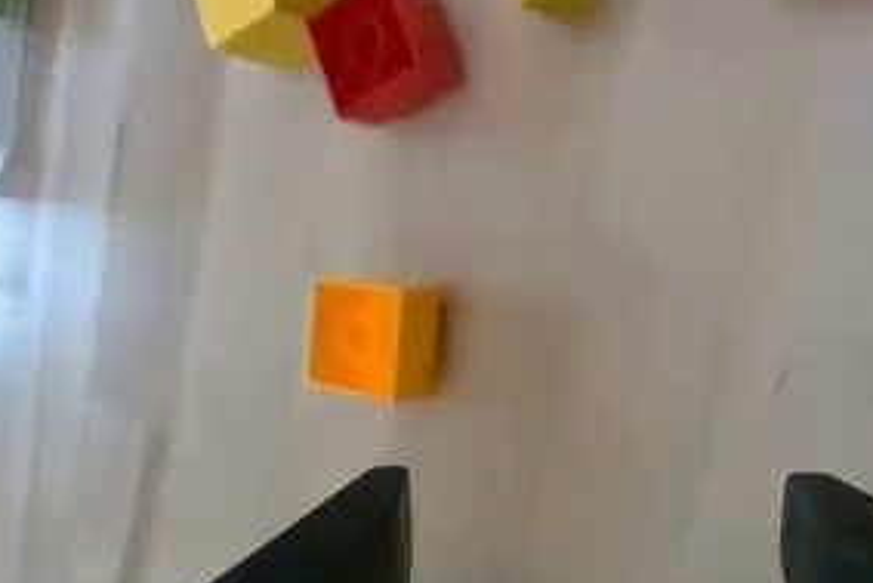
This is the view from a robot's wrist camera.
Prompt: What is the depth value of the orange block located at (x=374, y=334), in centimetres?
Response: 27.6 cm.

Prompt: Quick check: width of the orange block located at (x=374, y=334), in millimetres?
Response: 40 mm.

